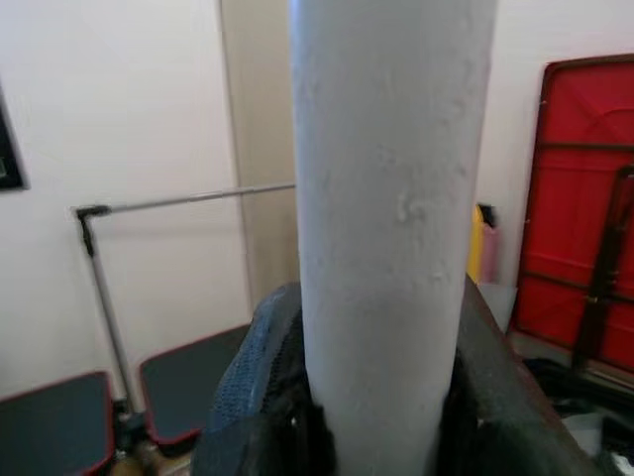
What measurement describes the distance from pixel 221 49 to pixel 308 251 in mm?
1193

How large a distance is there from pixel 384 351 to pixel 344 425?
0.014 meters

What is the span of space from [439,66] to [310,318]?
0.039m

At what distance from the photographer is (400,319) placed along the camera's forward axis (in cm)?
5.8

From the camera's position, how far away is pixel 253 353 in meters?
0.066

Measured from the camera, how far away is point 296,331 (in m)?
0.070

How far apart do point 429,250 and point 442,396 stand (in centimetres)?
2.3

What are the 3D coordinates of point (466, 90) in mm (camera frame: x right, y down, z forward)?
(20, -19, 54)

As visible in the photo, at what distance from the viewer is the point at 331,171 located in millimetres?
58

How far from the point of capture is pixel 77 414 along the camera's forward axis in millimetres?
804

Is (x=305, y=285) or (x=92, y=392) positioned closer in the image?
(x=305, y=285)

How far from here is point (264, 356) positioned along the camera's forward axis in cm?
6.5

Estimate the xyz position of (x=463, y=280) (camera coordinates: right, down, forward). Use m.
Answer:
(0.023, 0.007, 0.063)

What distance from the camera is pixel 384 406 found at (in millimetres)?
58

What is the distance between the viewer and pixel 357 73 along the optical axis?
0.053 meters

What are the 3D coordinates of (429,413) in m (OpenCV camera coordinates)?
(0.017, 0.027, 0.061)

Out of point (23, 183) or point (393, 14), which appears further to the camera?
point (23, 183)

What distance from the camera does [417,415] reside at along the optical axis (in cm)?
6.0

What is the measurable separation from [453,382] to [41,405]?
1.020 metres
